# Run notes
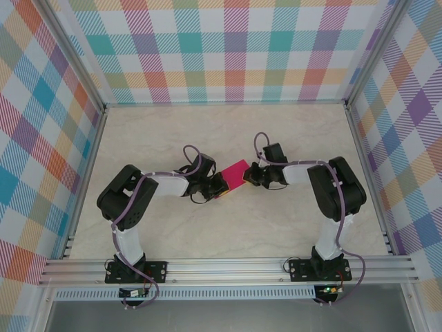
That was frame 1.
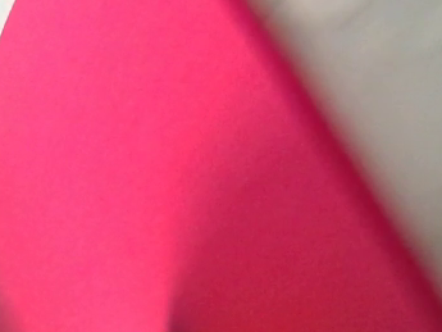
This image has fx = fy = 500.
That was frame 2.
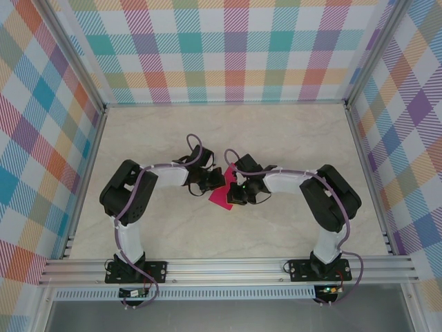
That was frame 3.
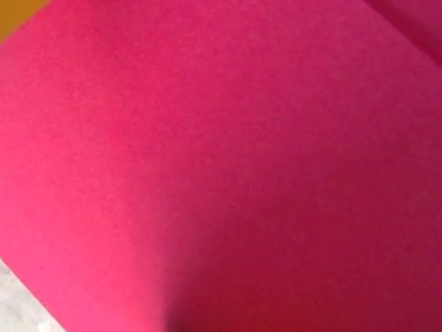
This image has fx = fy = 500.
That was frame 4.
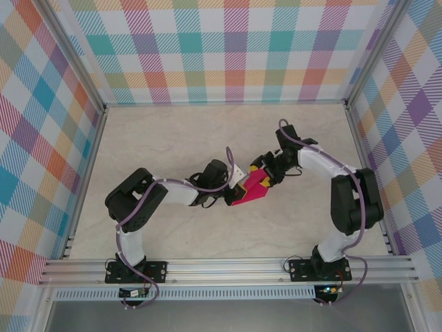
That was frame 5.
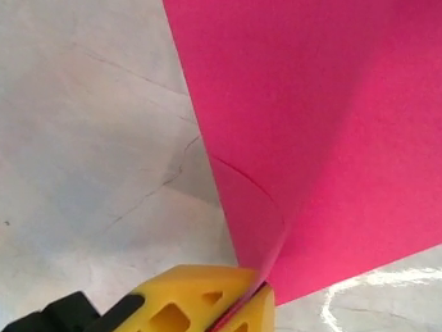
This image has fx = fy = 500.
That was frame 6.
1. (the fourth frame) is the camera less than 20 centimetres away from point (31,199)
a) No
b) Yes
b
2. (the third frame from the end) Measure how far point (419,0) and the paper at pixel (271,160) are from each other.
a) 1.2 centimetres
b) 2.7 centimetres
b
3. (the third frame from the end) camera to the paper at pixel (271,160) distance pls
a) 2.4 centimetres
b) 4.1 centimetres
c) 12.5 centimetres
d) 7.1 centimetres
d
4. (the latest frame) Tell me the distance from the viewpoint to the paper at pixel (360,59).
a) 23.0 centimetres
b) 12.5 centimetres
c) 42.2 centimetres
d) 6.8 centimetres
b
